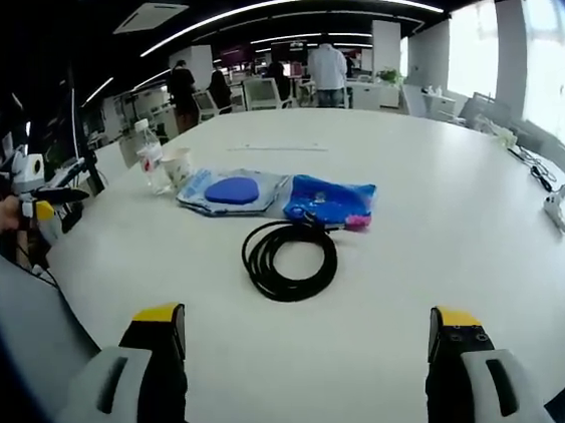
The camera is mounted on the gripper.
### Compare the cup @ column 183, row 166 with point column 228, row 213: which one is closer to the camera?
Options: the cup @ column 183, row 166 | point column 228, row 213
point column 228, row 213

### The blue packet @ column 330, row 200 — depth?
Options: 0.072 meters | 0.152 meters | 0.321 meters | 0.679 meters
0.321 meters

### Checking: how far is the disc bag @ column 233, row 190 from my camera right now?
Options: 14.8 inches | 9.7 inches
14.8 inches

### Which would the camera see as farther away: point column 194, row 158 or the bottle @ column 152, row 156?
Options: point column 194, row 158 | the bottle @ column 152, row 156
point column 194, row 158

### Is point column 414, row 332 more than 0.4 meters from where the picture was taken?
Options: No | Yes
No

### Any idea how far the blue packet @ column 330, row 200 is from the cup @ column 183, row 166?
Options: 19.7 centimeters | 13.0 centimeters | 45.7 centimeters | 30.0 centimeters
30.0 centimeters

